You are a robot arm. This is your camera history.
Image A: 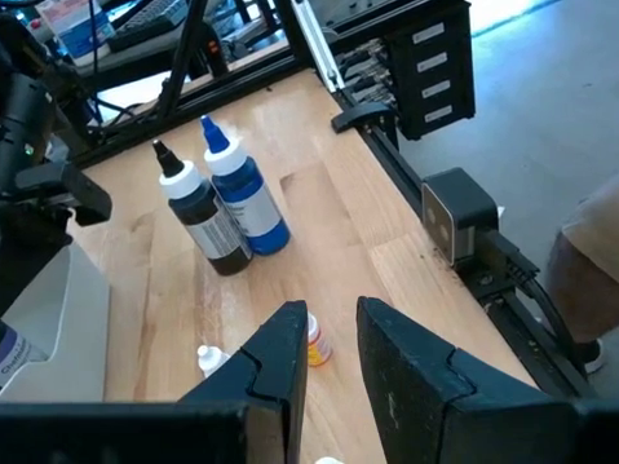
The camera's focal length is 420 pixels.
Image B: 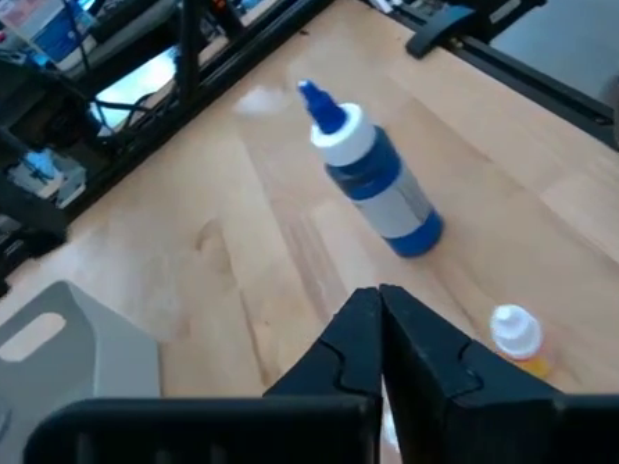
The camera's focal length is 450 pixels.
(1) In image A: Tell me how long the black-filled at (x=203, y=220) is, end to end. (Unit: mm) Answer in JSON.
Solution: {"result_mm": 117}
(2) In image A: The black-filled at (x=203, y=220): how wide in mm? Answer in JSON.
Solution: {"result_mm": 32}
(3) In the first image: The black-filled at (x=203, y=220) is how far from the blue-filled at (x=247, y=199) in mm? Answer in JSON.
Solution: {"result_mm": 35}
